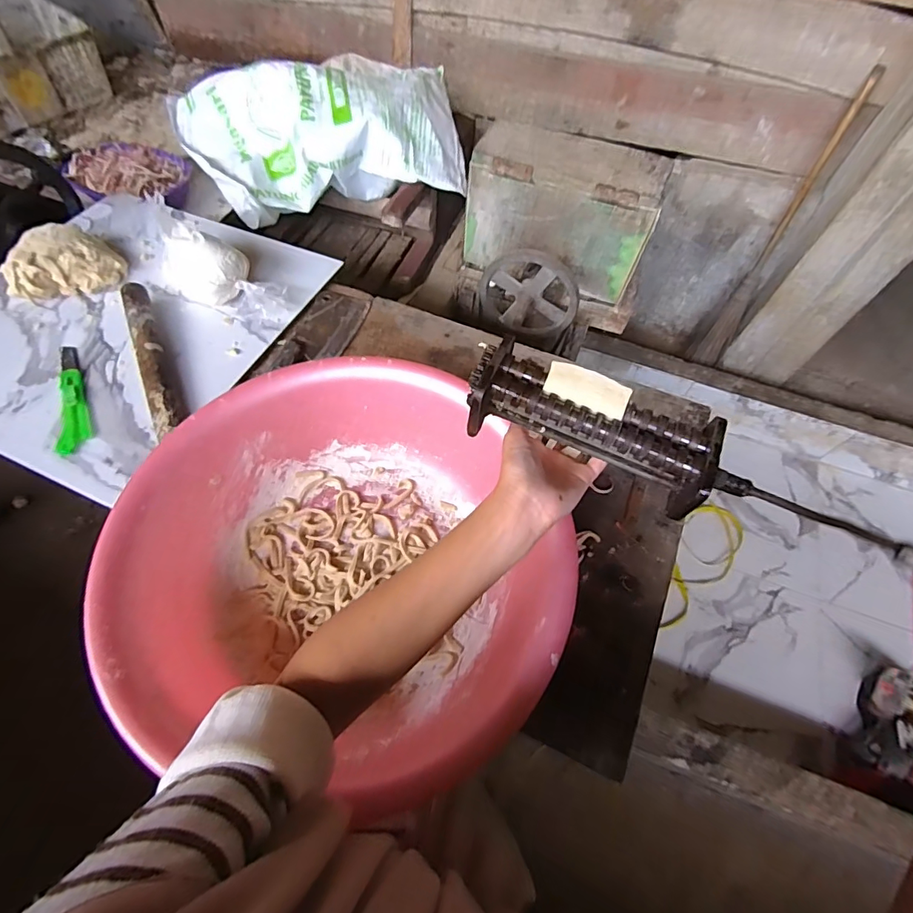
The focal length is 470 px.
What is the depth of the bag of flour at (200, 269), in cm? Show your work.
Edge pixels: (162, 237), (247, 279)
Actual size across the view ~ 14.2 cm
Size in the image = sqrt((247 - 162)**2 + (279 - 237)**2) = 95 px
Distance from the camera = focal length * actual size / size in the image = 470 * 14.2 / 95 = 70.3 cm
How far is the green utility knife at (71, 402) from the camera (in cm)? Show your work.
Edge pixels: (73, 347), (66, 457)
Actual size across the view ~ 14.5 cm
Size in the image = sqrt((73 - 66)**2 + (457 - 347)**2) = 110 px
Distance from the camera = focal length * actual size / size in the image = 470 * 14.5 / 110 = 62.0 cm
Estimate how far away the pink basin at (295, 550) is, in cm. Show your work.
Edge pixels: (83, 593), (577, 593)
Actual size across the view ~ 48.9 cm
Size in the image = 577 - 83 = 494 px
Distance from the camera = focal length * actual size / size in the image = 470 * 48.9 / 494 = 46.5 cm
